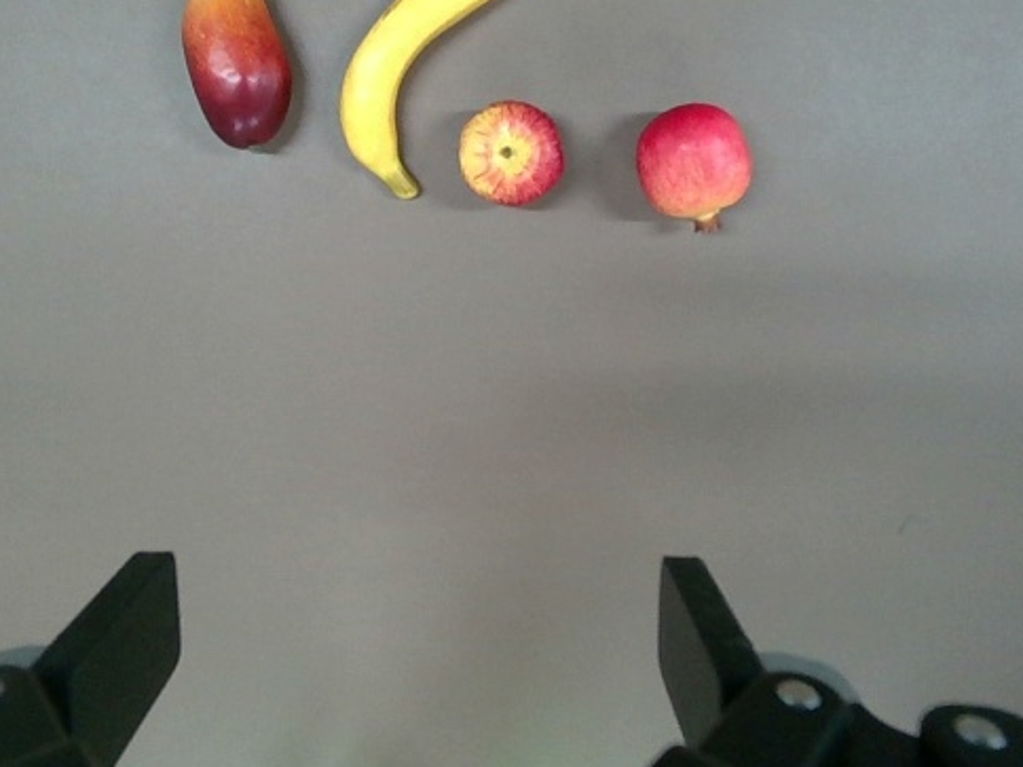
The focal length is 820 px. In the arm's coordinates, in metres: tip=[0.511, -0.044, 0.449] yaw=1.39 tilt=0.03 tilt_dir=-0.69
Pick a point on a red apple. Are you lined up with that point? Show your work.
Red apple: pixel (512, 163)
Where the gripper would land: (465, 304)
Error right in the image ≈ 0.034 m
Error up in the image ≈ 0.101 m
Image right, in the arm's axes = (cos(yaw), sin(yaw)) = (cos(1.39), sin(1.39)) = (0.180, 0.984)
Image up, in the arm's axes = (-sin(yaw), cos(yaw)) = (-0.984, 0.180)
Move = error right * image right + error up * image up = 0.034 * (0.180, 0.984) + 0.101 * (-0.984, 0.180) = (-0.093, 0.052) m
New position = tip + move = (0.511, -0.044) + (-0.093, 0.052) = (0.418, 0.008) m
Length of the move = sqrt((-0.093)^2 + 0.052^2) = 0.107 m
Lined up (within 0.02 m)? 0.107 >= 0.02, so no
